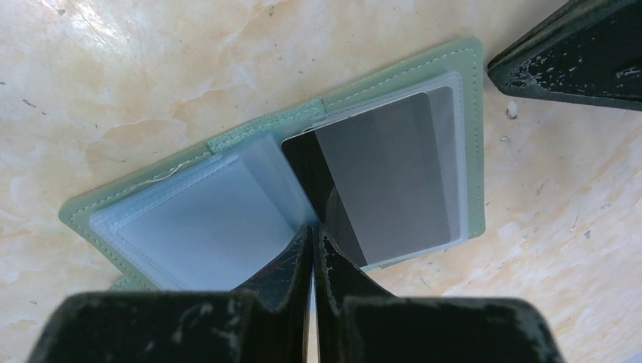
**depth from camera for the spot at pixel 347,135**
5in.

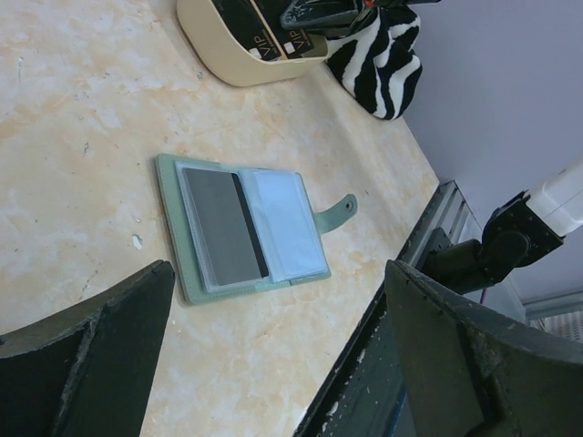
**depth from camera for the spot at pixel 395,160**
24in.

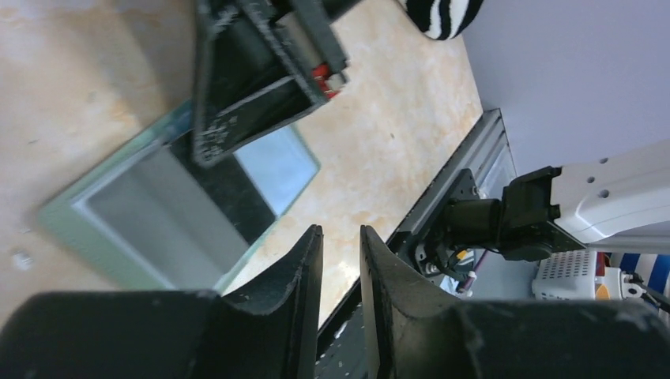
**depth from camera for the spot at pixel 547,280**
27in.

